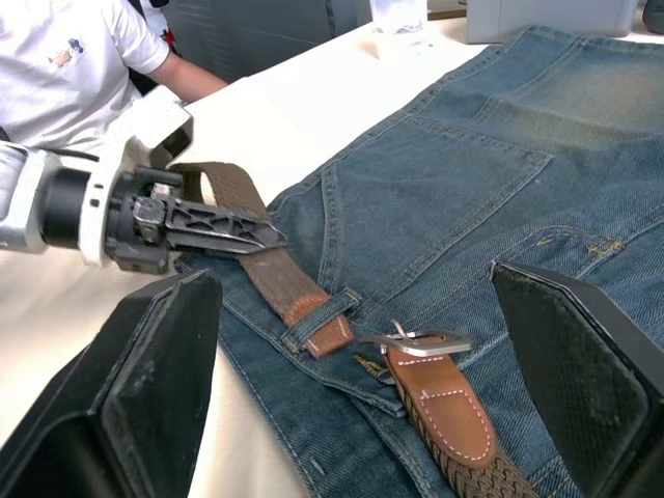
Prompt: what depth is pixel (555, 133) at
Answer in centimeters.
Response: 32.9

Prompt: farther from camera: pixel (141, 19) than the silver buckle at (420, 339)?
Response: yes

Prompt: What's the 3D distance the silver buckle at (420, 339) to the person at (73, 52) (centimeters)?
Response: 86.6

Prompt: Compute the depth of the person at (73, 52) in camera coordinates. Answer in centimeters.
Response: 75.5

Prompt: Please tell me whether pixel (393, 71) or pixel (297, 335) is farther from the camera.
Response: pixel (393, 71)

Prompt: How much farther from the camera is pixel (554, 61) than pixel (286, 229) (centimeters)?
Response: 11.1

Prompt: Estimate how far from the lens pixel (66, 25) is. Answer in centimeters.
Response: 73.2

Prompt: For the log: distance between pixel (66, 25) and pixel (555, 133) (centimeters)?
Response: 83.1

